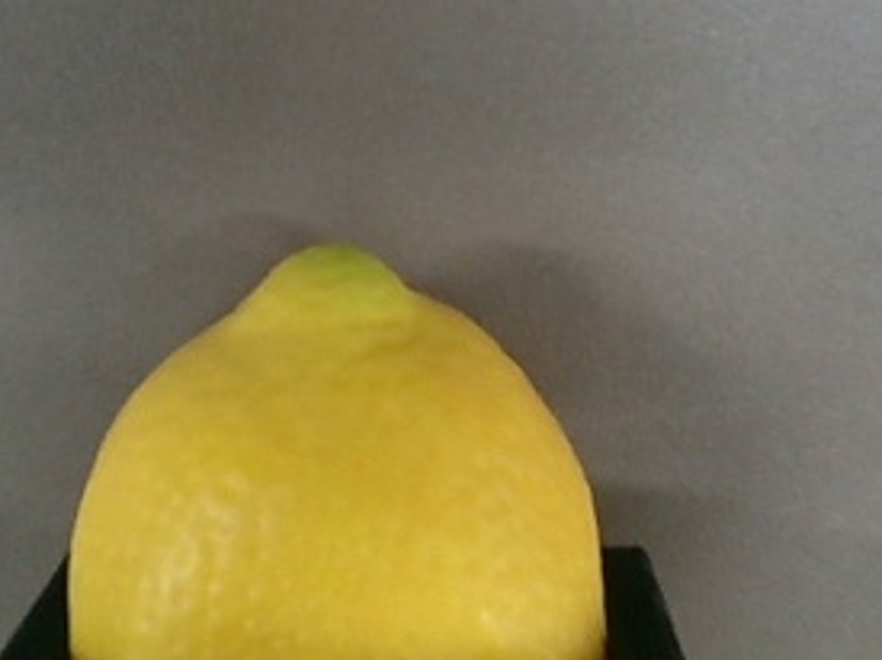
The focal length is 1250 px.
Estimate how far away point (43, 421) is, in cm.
17.6
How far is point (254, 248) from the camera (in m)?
0.169
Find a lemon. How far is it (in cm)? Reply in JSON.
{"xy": [335, 587], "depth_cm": 12.2}
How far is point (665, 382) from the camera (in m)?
0.169
